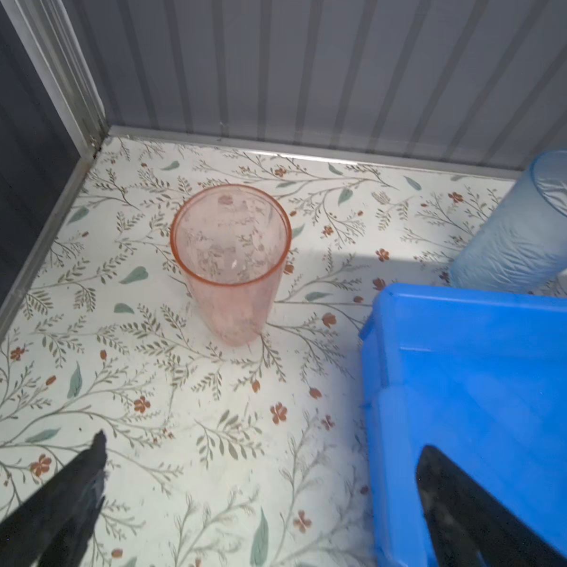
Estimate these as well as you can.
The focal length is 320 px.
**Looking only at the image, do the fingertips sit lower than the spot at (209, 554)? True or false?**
False

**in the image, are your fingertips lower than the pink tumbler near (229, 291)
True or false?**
True

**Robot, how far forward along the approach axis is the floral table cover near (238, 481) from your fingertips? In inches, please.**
4.4 inches

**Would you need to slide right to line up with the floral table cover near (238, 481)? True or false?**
False

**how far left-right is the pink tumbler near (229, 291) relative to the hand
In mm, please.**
Left: 16 millimeters

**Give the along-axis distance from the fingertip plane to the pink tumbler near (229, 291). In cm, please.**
12.5 centimeters

